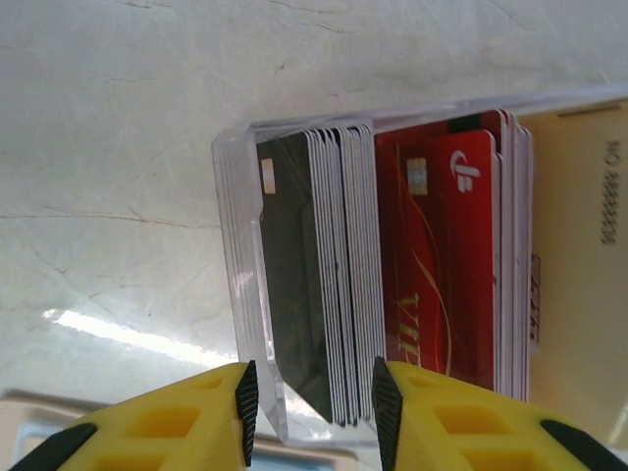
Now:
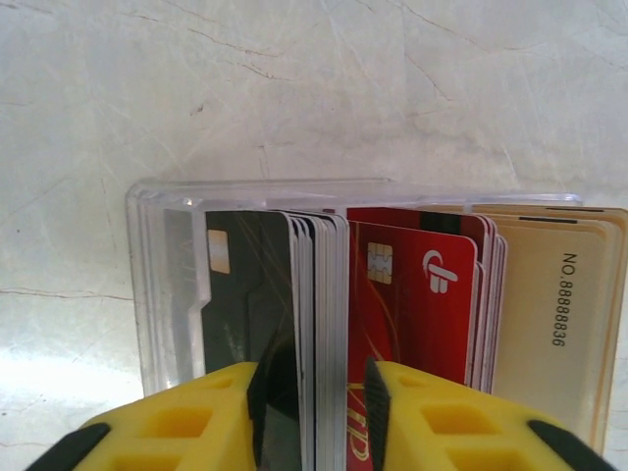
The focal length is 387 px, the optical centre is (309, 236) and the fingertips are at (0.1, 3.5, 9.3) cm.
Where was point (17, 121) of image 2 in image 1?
[151, 91]
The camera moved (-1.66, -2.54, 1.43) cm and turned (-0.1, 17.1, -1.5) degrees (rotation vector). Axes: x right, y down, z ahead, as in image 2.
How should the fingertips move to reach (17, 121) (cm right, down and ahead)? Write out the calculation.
Same point in image 1: (151, 91)
Lens distortion: small
With the camera's turn undone = (151, 91) rotated by (0.1, -17.1, 1.5) degrees = (-3, 55)
Disparity in y = 55 - 121 = -66 px
Pixels from centre = 55 - 236 = -181 px
Depth = (focal length × move down - pixels from centre × move ahead) / disparity = (387 × (-2.54) - (-181) × 1.43) / (-66) = (-982.98 - (-258.83)) / (-66) = -724.15 / (-66) = 11.0 cm
Right of the camera = (x - centre x) × depth / focal length = (17 - 309) × 11.0 / 387 = -8.3 cm
Down from the camera = (y - centre y) × depth / focal length = (121 - 236) × 11.0 / 387 = -3.3 cm
From the fingertips = (right, down, depth) - fingertips = (-8.3, -3.3, 11.0) - (0.1, 3.5, 9.3) = (-8.4, -6.8, 1.7) cm
Between the fingers? no
